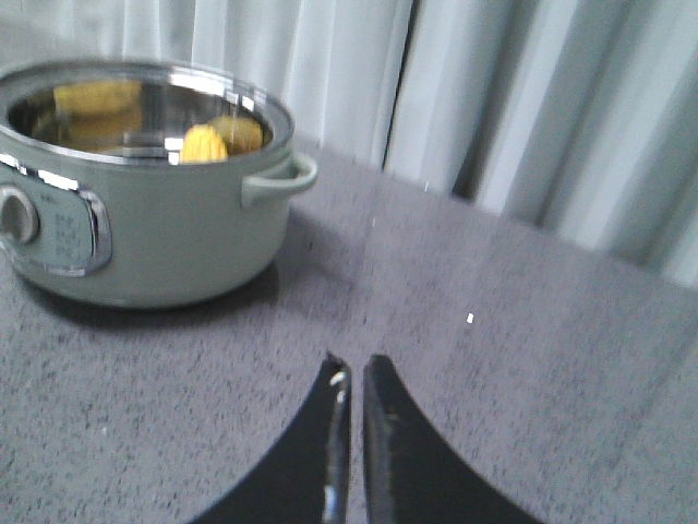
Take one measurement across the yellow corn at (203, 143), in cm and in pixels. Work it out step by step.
Actual size ≈ 3.9 cm
Endpoints: (183, 143), (224, 143)
Apparent size = 224 - 183 = 41 px
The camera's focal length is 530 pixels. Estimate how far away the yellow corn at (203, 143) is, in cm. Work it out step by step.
Depth = focal length · actual size / apparent size = 530 · 3.9 / 41 = 50.4 cm
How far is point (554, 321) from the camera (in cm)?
53.1
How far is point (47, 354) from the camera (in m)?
0.380
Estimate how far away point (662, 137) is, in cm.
61.4
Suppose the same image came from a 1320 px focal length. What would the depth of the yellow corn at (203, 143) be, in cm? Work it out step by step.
Depth = focal length · actual size / apparent size = 1320 · 3.9 / 41 = 125.6 cm
